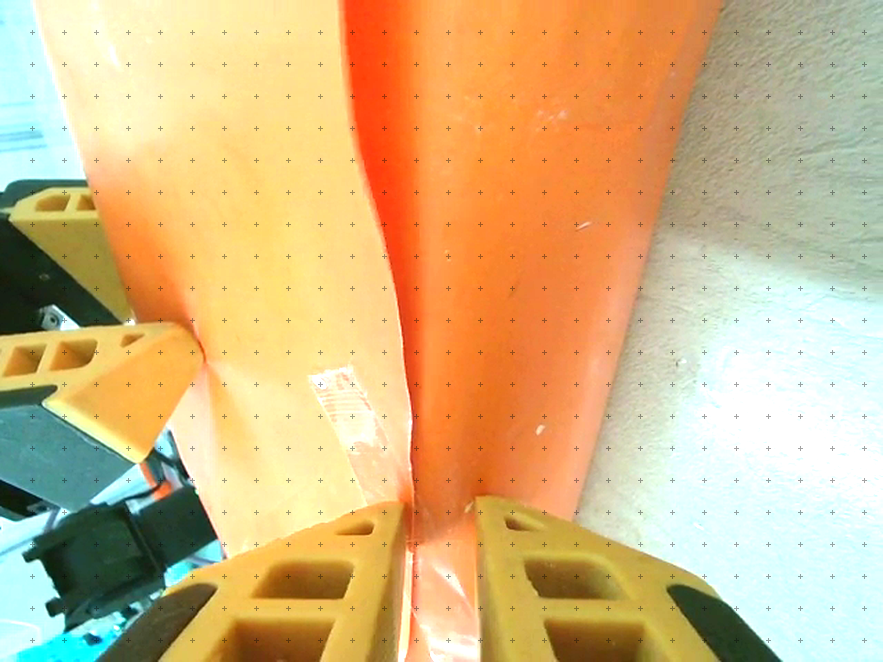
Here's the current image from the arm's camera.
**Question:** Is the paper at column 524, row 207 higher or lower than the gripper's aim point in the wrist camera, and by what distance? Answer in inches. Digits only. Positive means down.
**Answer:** -2.1

